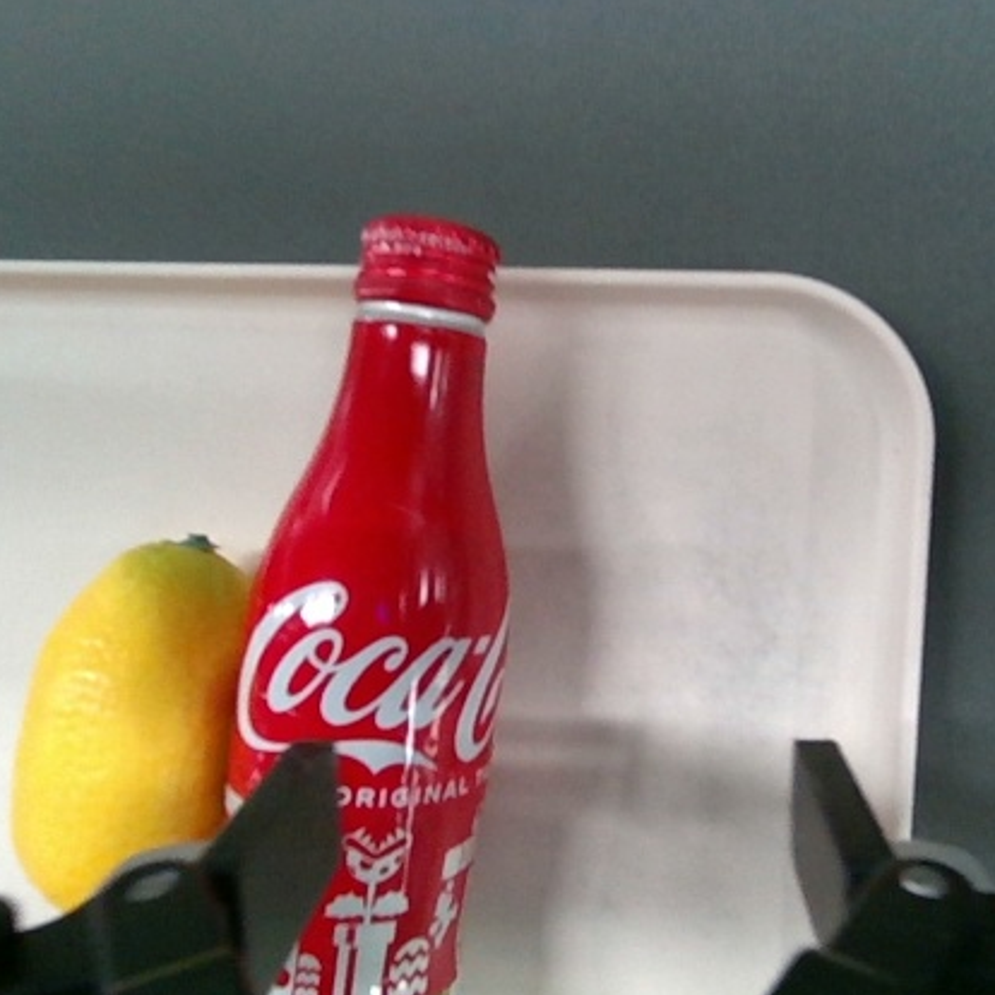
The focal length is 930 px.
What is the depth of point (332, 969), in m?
0.16
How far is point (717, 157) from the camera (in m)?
0.22
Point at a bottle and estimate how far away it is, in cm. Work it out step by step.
Position in the image: (373, 657)
Edge pixels: (251, 607), (506, 641)
Span in the image = √((506 - 251)² + (641 - 607)²) = 257 px
Actual span ≈ 4.8 cm
Depth = focal length × actual span / span in the image = 930 × 4.8 / 257 = 17.4 cm
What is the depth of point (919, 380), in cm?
19.6
